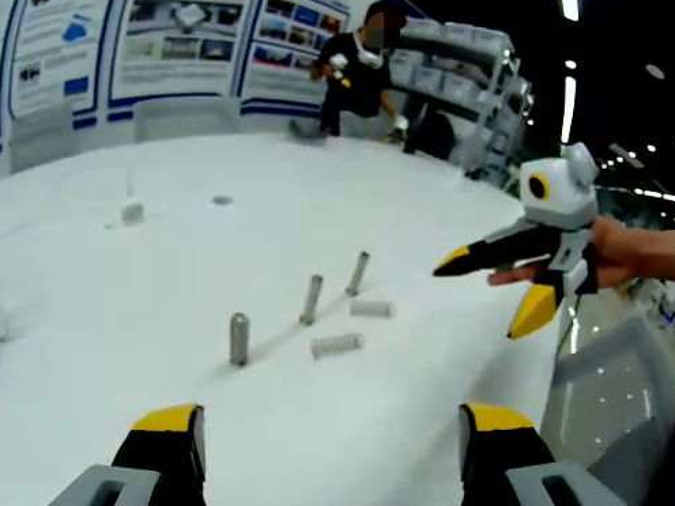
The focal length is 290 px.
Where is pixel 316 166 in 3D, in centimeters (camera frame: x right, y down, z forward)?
(-5.9, -25.1, 80.8)

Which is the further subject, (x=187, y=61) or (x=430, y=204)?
(x=187, y=61)

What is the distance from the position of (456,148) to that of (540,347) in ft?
7.28

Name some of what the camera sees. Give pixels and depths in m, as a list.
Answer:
- pins [312,298]: 0.274 m
- person [364,63]: 1.263 m

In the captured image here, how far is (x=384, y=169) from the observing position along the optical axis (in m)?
0.99

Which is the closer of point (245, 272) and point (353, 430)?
point (353, 430)

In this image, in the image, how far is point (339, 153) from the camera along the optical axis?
3.458 feet

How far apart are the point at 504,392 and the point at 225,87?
2333mm

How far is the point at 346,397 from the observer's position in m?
0.23

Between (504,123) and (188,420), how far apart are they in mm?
3606

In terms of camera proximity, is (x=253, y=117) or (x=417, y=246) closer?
(x=417, y=246)

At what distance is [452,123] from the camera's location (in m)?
2.32

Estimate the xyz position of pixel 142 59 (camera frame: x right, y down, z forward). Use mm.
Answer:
(-1233, -1294, 1225)

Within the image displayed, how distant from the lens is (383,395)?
0.24 m

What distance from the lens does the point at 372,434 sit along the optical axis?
0.20m

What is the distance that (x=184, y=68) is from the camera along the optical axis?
58.67 inches

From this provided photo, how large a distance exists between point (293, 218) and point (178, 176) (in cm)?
30.0

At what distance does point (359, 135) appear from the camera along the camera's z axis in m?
1.54
